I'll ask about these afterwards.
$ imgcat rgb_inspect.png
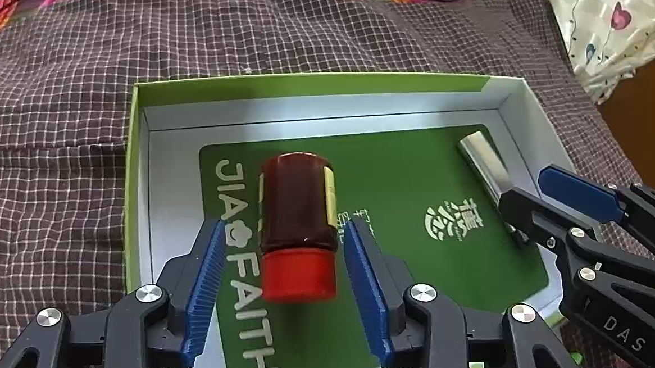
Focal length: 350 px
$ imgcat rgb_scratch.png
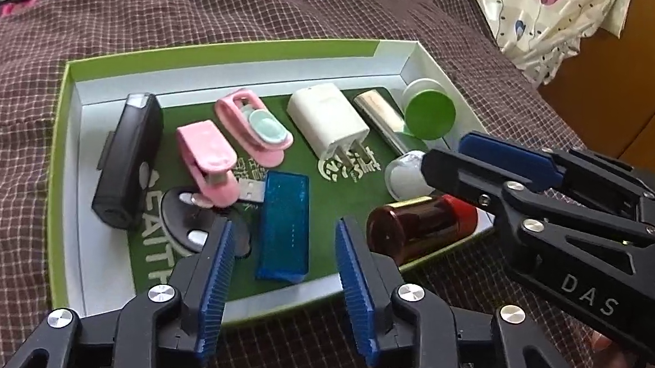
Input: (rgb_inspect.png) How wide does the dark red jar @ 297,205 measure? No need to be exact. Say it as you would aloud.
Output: twenty-eight millimetres
